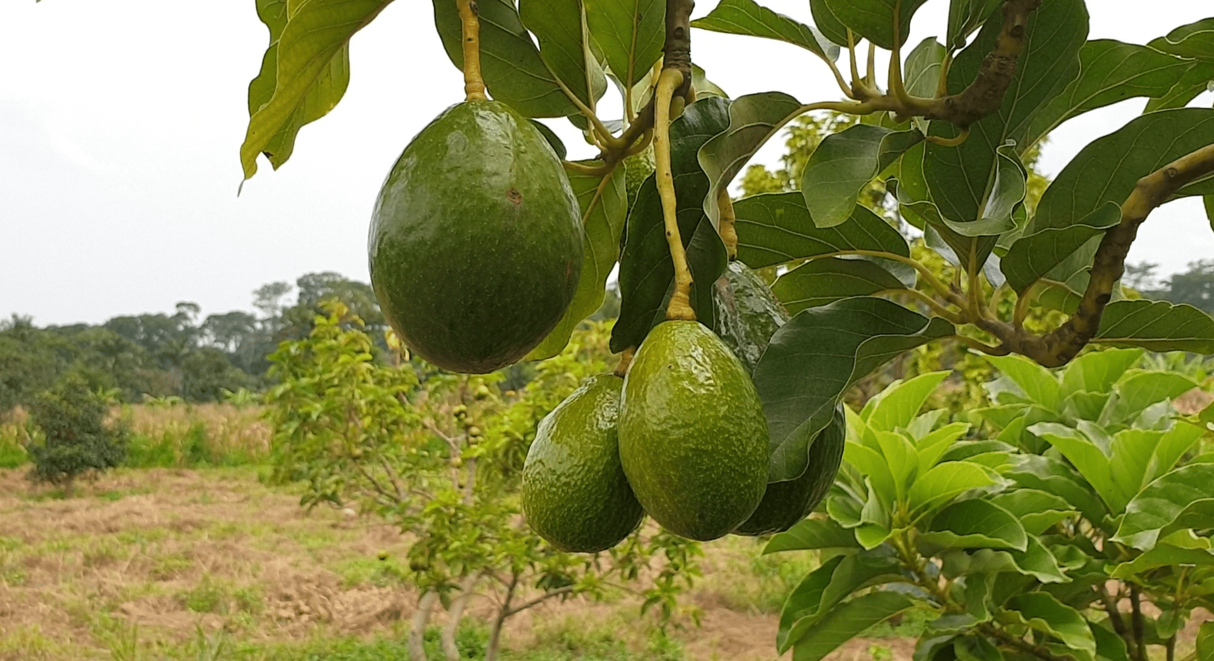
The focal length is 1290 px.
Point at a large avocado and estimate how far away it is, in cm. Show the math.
Location: (475, 239)
Edges: (465, 370), (487, 101)
Apparent size = √((487 - 465)² + (370 - 101)²) = 270 px
True size ≈ 12.7 cm
Depth = focal length × true size / apparent size = 1290 × 12.7 / 270 = 60.7 cm
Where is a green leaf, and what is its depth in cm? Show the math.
Location: (691, 228)
Edges: (636, 345), (709, 97)
Apparent size = √((709 - 636)² + (345 - 97)²) = 259 px
True size ≈ 13.3 cm
Depth = focal length × true size / apparent size = 1290 × 13.3 / 259 = 66.2 cm
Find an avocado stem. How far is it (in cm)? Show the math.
Location: (668, 194)
Edges: (663, 70), (680, 318)
Apparent size = √((680 - 663)² + (318 - 70)²) = 249 px
True size ≈ 11.6 cm
Depth = focal length × true size / apparent size = 1290 × 11.6 / 249 = 60.1 cm
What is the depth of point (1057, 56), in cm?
75.2
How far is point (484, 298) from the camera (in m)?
0.601
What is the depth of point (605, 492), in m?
0.658
